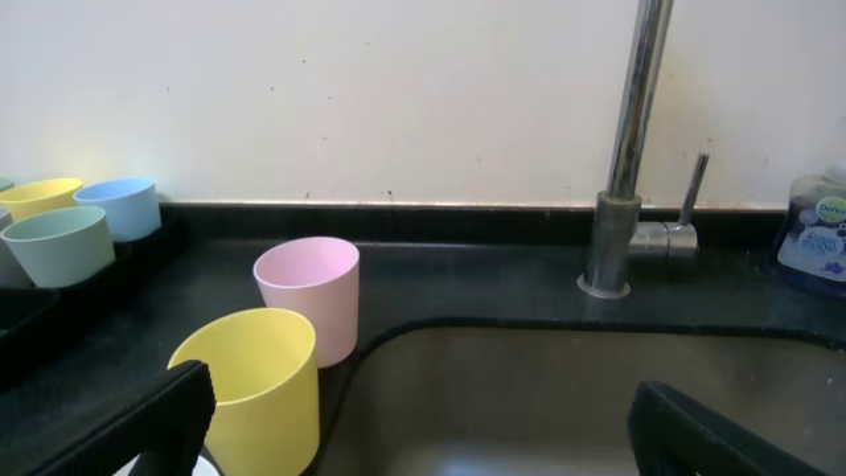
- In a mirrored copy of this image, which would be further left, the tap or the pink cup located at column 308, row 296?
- the tap
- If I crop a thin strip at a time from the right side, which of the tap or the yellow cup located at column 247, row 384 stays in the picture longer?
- the yellow cup
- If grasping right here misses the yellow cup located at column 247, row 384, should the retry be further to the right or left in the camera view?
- left
